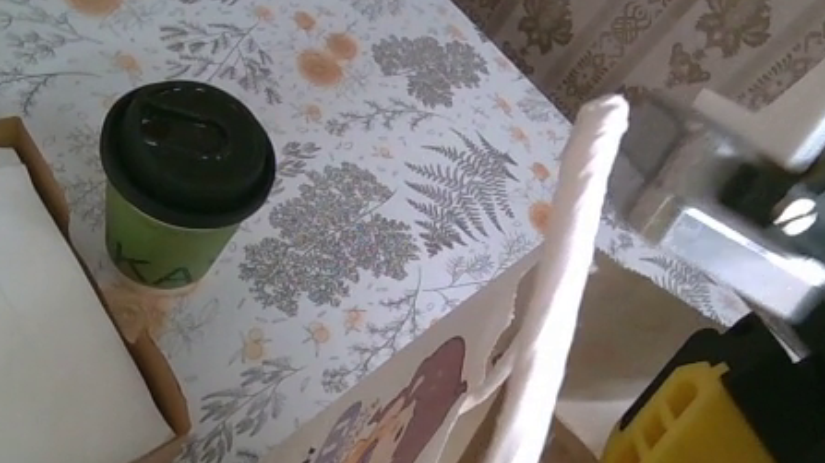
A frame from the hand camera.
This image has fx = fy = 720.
The width across the black lid at 189,154 works out to 86 mm.
The depth of the black lid at 189,154 is 357 mm.
